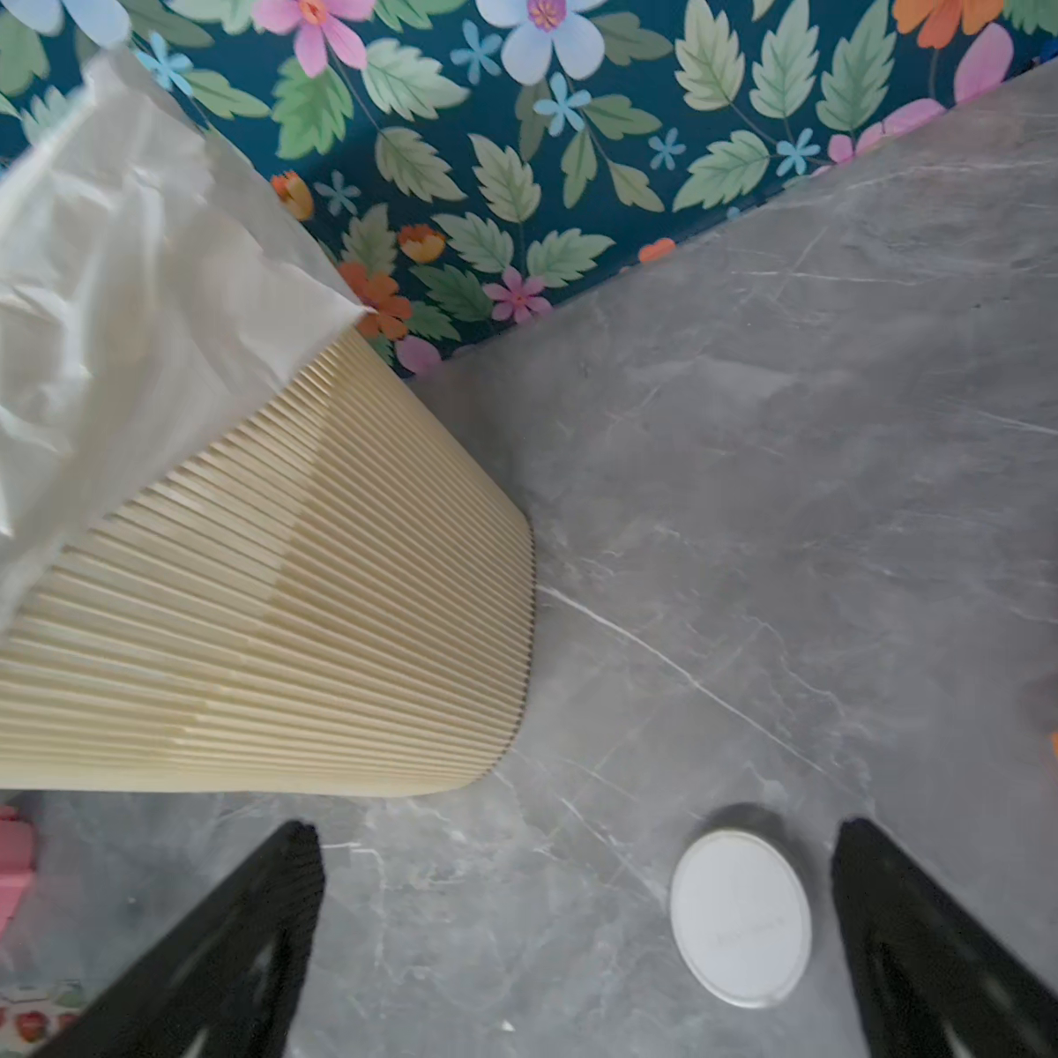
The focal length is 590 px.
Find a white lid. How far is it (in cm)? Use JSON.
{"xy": [739, 897], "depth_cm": 27.6}
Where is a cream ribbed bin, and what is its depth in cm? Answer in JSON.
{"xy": [280, 629], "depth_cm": 22.2}
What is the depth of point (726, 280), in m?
0.453
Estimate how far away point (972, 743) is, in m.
0.263
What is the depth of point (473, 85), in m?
0.413
